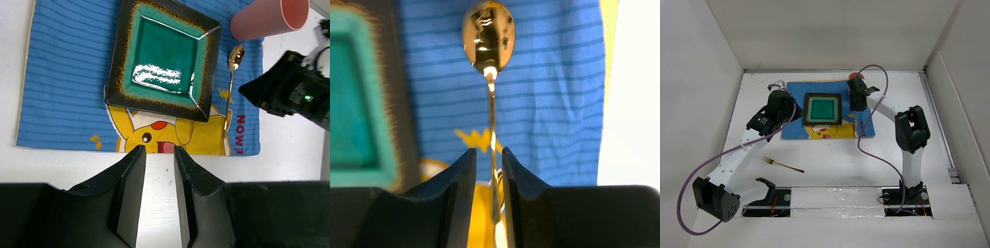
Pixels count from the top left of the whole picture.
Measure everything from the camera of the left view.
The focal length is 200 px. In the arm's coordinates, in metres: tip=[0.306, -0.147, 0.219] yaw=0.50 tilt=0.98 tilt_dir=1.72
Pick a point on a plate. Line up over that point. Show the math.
Plate: pixel (162, 56)
Going straight down, the gripper lands at: (106, 138)
Gap right in the image ≈ 0.098 m
Gap up in the image ≈ 0.145 m
Image right, in the arm's axes = (cos(yaw), sin(yaw)) = (cos(0.50), sin(0.50)) = (0.878, 0.479)
Image up, in the arm's axes = (-sin(yaw), cos(yaw)) = (-0.479, 0.878)
Move = gap right × image right + gap up × image up = 0.098 × (0.878, 0.479) + 0.145 × (-0.479, 0.878) = (0.017, 0.174) m
New position = tip + move = (0.306, -0.147) + (0.017, 0.174) = (0.323, 0.027) m
Distance to move = √(0.017² + 0.174²) = 0.175 m
Lined up to begin with (within 0.02 m)? 0.175 ≥ 0.02, so no
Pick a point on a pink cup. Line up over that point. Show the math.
Pink cup: pixel (263, 20)
Going straight down, the gripper lands at: (106, 138)
Gap right in the image ≈ 0.269 m
Gap up in the image ≈ 0.213 m
Image right, in the arm's axes = (cos(yaw), sin(yaw)) = (cos(0.50), sin(0.50)) = (0.878, 0.479)
Image up, in the arm's axes = (-sin(yaw), cos(yaw)) = (-0.479, 0.878)
Move = gap right × image right + gap up × image up = 0.269 × (0.878, 0.479) + 0.213 × (-0.479, 0.878) = (0.134, 0.316) m
New position = tip + move = (0.306, -0.147) + (0.134, 0.316) = (0.440, 0.169) m
Distance to move = √(0.134² + 0.316²) = 0.343 m
Lined up to begin with (within 0.02 m)? 0.343 ≥ 0.02, so no
